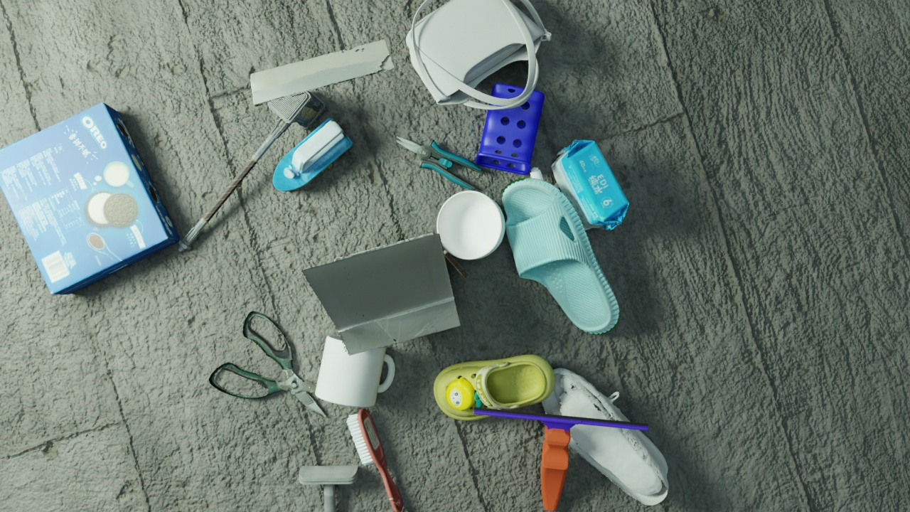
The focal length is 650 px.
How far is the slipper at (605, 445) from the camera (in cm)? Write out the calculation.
Edges: (557, 368), (656, 504)
True size parallel to the image plane ≈ 25.9 cm
Apparent size = √((656 − 557)² + (504 − 368)²) = 168 px
Distance from the camera = focal length × true size / apparent size = 650 × 25.9 / 168 = 100.2 cm
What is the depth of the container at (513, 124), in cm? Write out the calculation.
Edges: (520, 87), (501, 170)
True size parallel to the image plane ≈ 13.1 cm
Apparent size = √((520 − 501)² + (170 − 87)²) = 85 px
Distance from the camera = focal length × true size / apparent size = 650 × 13.1 / 85 = 100.2 cm
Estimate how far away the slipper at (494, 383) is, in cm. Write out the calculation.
Edges: (434, 396), (555, 378)
True size parallel to the image plane ≈ 18.4 cm
Apparent size = √((555 − 434)² + (396 − 378)²) = 122 px
Distance from the camera = focal length × true size / apparent size = 650 × 18.4 / 122 = 98.0 cm
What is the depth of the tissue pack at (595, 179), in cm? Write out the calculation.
Edges: (565, 146), (613, 229)
True size parallel to the image plane ≈ 14.5 cm
Apparent size = √((613 − 565)² + (229 − 146)²) = 96 px
Distance from the camera = focal length × true size / apparent size = 650 × 14.5 / 96 = 98.2 cm
